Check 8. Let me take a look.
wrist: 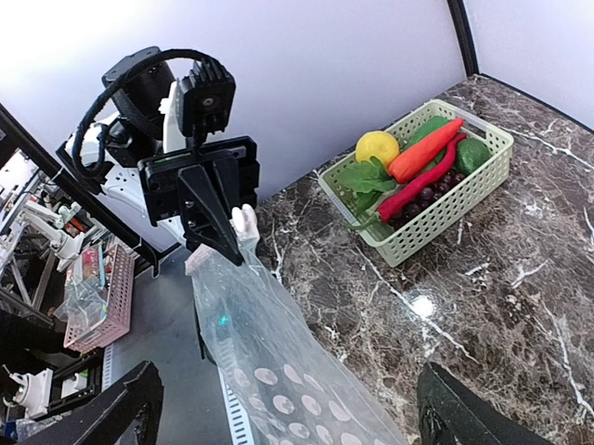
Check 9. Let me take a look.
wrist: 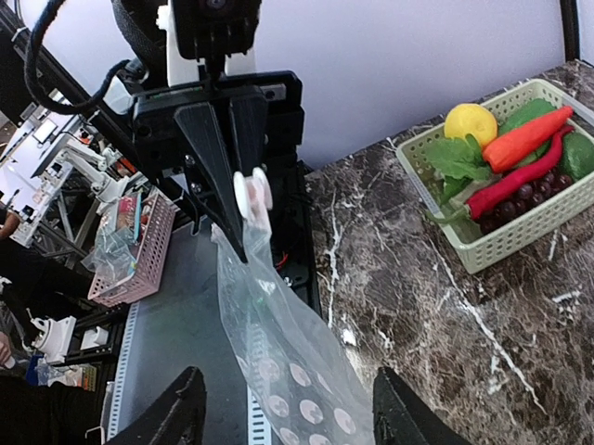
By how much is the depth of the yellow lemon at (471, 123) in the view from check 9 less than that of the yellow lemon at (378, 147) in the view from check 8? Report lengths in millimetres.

140 millimetres

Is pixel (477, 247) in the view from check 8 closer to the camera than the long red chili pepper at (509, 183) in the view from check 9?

No

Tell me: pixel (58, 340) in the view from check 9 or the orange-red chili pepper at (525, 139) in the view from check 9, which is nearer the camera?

The orange-red chili pepper at (525, 139) in the view from check 9

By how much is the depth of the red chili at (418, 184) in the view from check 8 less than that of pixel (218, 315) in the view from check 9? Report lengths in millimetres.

95 millimetres

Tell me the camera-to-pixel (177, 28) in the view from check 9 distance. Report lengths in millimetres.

110 millimetres

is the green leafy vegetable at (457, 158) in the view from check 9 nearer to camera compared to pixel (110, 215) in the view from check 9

Yes

